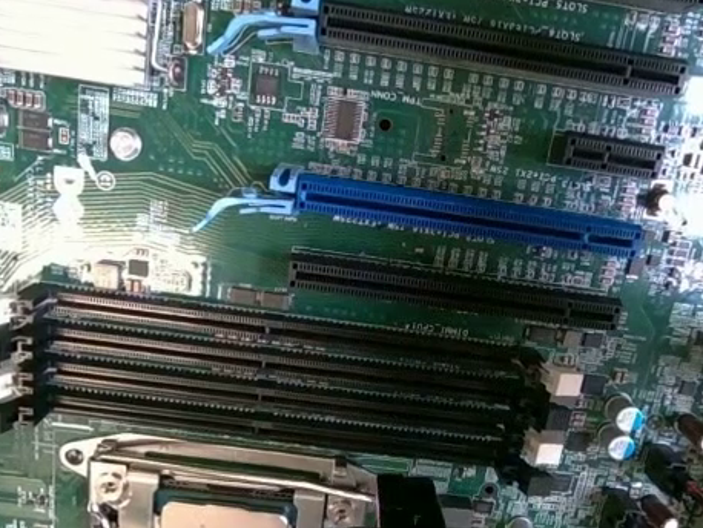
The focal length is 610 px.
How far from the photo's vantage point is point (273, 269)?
167 mm

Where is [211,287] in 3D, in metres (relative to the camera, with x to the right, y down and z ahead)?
(-0.039, 0.007, 0.167)

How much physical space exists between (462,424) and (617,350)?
0.165ft

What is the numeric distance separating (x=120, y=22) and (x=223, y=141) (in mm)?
35

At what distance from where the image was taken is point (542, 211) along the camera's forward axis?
0.516ft

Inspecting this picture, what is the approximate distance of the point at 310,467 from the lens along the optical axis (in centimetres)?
17.9

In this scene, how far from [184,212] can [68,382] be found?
6.0 centimetres

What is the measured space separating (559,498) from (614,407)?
0.035 meters

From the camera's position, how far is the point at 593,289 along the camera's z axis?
169 mm

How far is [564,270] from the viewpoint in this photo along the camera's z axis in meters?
0.168

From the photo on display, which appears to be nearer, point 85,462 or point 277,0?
point 277,0

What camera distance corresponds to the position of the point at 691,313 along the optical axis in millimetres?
172

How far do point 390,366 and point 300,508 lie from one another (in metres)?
0.051

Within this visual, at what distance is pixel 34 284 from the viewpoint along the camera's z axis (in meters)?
0.163

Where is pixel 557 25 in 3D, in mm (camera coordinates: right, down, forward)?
(52, -60, 155)

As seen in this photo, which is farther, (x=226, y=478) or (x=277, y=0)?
(x=226, y=478)

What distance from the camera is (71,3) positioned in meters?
0.144

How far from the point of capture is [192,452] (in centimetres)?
17.6

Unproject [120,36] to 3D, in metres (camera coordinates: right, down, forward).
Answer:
(-0.054, -0.053, 0.146)

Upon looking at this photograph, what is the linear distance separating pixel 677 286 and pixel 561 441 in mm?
56
